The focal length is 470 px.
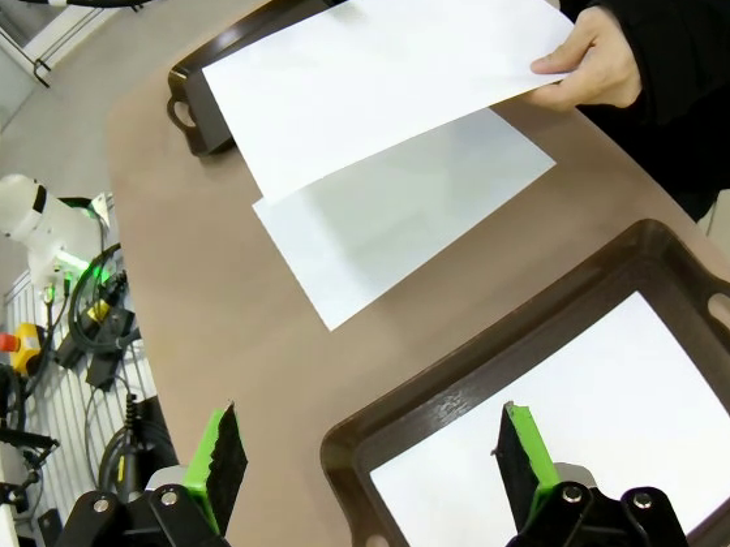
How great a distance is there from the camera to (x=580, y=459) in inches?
13.70

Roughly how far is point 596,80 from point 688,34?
0.338 feet

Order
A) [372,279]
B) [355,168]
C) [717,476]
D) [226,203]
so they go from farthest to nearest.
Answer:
[226,203]
[355,168]
[372,279]
[717,476]

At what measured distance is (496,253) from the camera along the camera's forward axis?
45.5 centimetres

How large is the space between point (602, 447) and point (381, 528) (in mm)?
205

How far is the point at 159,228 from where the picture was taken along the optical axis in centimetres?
62.6

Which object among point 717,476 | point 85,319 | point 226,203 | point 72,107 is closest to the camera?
point 717,476

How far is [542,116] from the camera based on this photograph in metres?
0.504

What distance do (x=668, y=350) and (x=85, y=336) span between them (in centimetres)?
84.9

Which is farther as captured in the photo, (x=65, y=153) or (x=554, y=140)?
(x=65, y=153)

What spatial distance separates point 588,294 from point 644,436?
140 millimetres

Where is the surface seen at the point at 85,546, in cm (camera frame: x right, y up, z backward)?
(-5.8, -5.6, -7.3)

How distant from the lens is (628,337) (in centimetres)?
37.5

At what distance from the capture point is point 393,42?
385 mm

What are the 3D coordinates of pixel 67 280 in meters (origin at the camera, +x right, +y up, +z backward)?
(-0.585, -0.013, -0.798)

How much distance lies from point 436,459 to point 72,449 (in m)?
0.685

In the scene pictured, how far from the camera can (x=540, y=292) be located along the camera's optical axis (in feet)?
1.282

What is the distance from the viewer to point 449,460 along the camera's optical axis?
0.384 metres

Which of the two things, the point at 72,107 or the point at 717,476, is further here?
the point at 72,107

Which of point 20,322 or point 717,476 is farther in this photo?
point 20,322

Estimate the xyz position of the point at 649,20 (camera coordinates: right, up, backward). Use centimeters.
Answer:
(22.2, 19.8, -28.2)

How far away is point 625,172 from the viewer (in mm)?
444

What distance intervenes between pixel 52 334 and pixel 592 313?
2.939 feet
